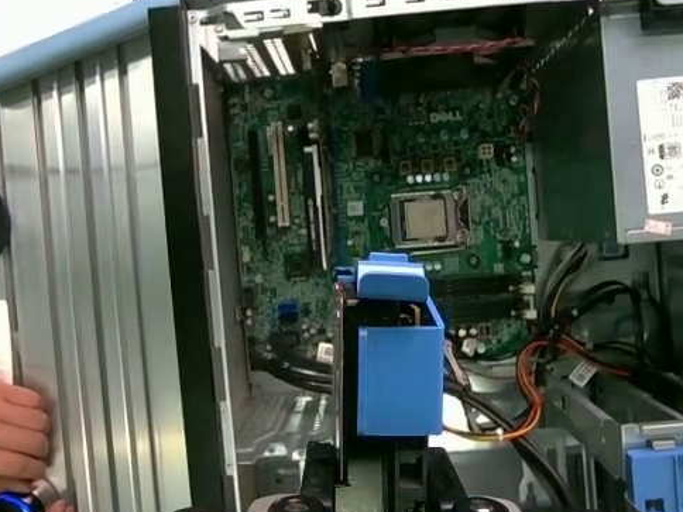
closer to viewer the spot at (433,267) vs the spot at (209,102): The spot at (209,102)
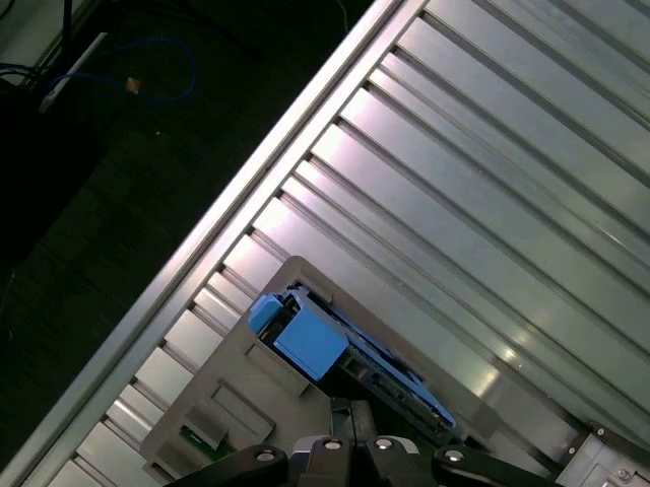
closer to viewer the spot at (165,171) vs the spot at (426,20): The spot at (426,20)
